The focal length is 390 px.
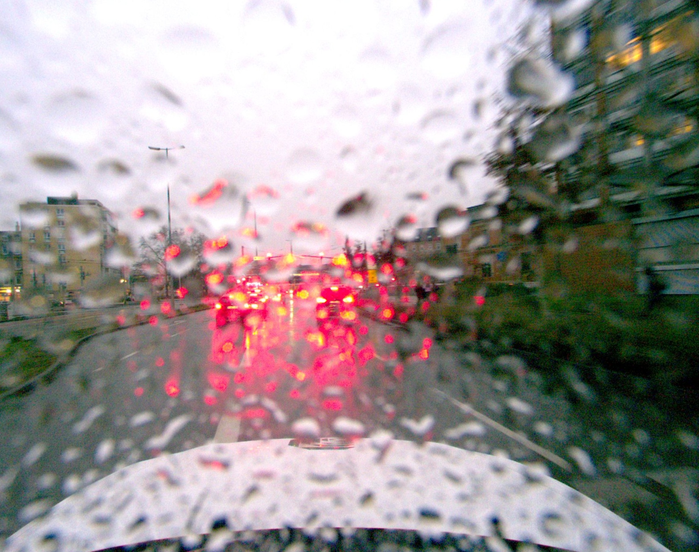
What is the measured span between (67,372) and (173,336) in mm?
5891

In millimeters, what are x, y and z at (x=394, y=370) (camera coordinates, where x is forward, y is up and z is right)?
(26324, -6195, 2799)

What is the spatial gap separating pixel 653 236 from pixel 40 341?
1214 inches

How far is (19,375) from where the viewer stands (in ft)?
21.9

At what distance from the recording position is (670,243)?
24.4 m

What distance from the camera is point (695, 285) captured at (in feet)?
76.8

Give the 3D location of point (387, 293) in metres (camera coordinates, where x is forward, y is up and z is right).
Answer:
(27.03, -1.19, 2.42)

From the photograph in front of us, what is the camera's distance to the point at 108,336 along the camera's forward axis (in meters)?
13.3

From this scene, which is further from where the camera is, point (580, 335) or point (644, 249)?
point (644, 249)

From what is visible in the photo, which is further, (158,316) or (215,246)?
(215,246)

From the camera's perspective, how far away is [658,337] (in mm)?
6443

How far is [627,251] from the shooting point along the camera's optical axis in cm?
2614

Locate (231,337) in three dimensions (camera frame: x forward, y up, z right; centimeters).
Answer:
(1840, -294, -577)

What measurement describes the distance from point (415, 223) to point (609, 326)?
1990cm

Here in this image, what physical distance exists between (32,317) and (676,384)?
3502 cm

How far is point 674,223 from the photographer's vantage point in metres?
24.2

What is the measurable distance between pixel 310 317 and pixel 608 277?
20.3 metres

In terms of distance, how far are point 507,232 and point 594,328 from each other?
2.69 metres

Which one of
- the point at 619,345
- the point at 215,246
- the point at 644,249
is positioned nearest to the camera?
the point at 619,345

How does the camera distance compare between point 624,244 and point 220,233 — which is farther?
point 220,233

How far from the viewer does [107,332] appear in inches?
578

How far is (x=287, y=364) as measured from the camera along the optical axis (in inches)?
318

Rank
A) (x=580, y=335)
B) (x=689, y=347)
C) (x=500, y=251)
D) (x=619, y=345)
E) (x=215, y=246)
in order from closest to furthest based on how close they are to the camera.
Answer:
(x=689, y=347), (x=619, y=345), (x=580, y=335), (x=500, y=251), (x=215, y=246)
